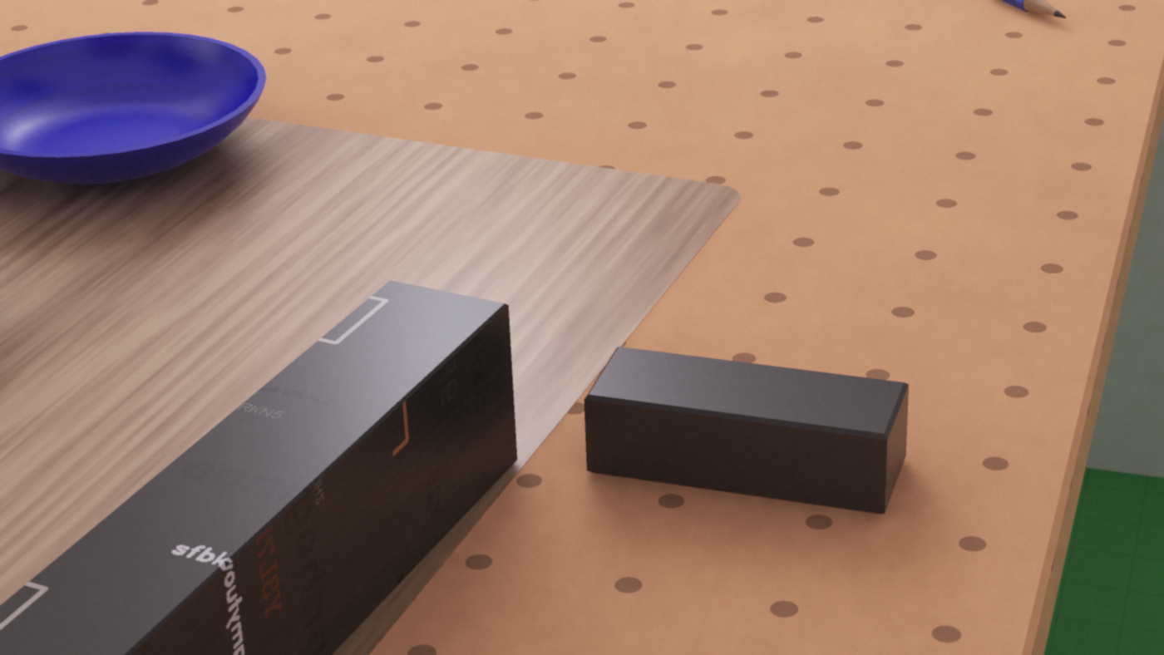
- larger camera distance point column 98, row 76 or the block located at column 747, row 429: point column 98, row 76
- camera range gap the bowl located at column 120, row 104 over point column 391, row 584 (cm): 28.6
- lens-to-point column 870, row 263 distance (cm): 72.8
